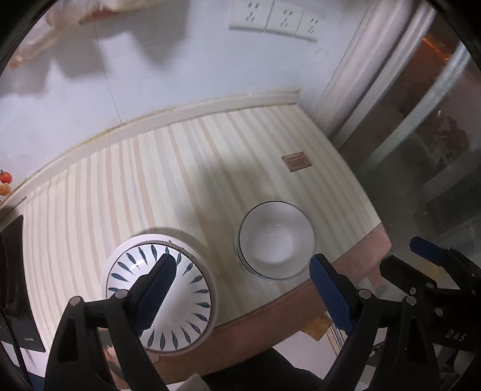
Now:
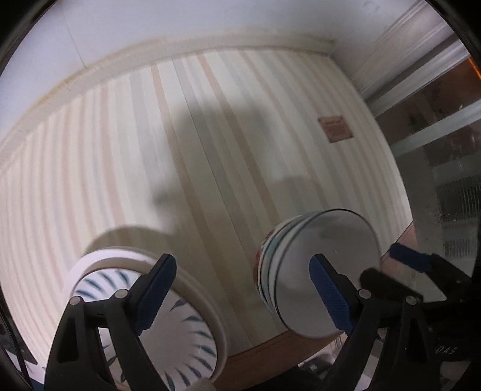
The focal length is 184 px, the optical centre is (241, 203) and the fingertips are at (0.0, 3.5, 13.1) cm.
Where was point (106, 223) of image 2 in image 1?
[142, 226]
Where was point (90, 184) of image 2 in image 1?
[130, 202]
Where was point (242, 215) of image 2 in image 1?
[229, 220]
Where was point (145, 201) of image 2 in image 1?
[170, 213]
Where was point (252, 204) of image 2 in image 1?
[235, 213]
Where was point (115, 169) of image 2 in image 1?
[149, 194]
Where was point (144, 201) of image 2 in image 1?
[169, 213]
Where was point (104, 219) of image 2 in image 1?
[141, 223]
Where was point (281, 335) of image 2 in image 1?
[265, 306]
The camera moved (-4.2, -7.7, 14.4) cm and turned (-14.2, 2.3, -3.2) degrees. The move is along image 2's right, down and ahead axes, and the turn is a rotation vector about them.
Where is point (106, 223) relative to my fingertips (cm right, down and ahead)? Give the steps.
In image 1: (142, 226)
Lens distortion: significant, but it mostly cancels in the depth
Without the rotation = (142, 226) rotated by (14.2, -2.3, 3.2) degrees = (132, 174)
Parallax in y = 174 - 223 = -49 px
Pixels from centre = 174 - 203 = -29 px
Depth = (focal length * move down - pixels from centre * move ahead) / parallax = (184 * (-7.7) - (-29) * 14.4) / (-49) = (-1416.8 - (-417.6)) / (-49) = -999.2 / (-49) = 20.4 cm
Right of the camera ≈ -18.6 cm
Down from the camera ≈ 2.7 cm
Offset = (right, down, depth) - fingertips = (-18.6, 2.7, 20.4) - (0.0, 3.5, 13.1) = (-18.6, -0.8, 7.3) cm
Between the fingers? no
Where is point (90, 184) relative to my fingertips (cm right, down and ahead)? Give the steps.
In image 1: (130, 202)
Lens distortion: too large to triangulate
Estimated depth ≈ 20.9 cm
Right of the camera ≈ -22.9 cm
Down from the camera ≈ -2.9 cm
Offset = (right, down, depth) - fingertips = (-22.9, -2.9, 20.9) - (0.0, 3.5, 13.1) = (-22.9, -6.4, 7.8) cm
Between the fingers? no
